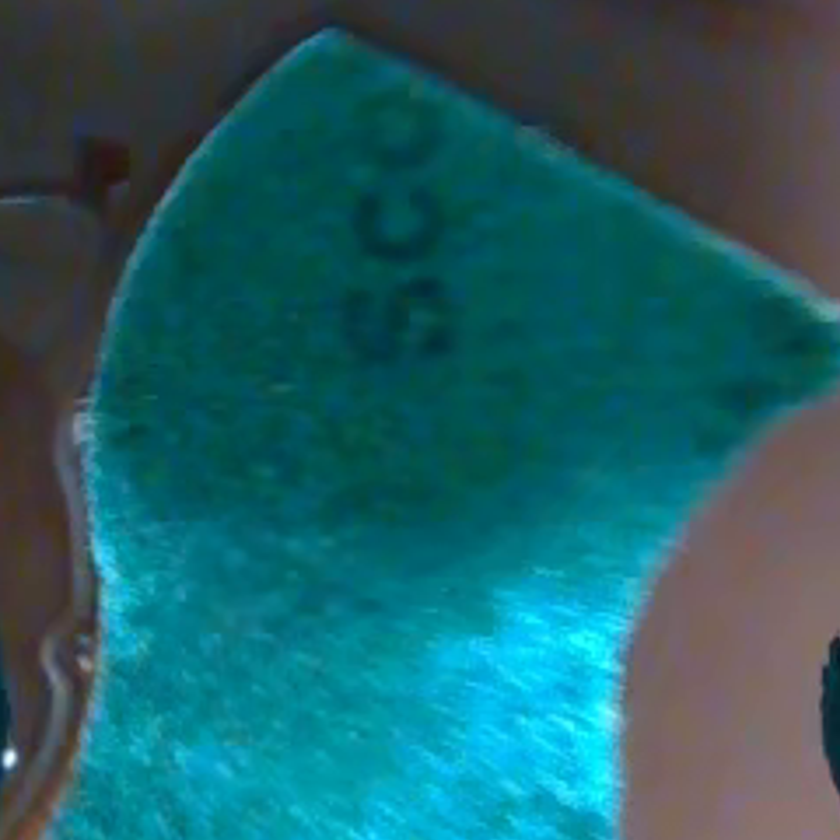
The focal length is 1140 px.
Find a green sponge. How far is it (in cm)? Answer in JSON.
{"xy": [453, 362], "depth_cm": 11.0}
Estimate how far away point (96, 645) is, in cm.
11.7
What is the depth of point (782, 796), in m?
0.146
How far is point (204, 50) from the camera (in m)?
0.127
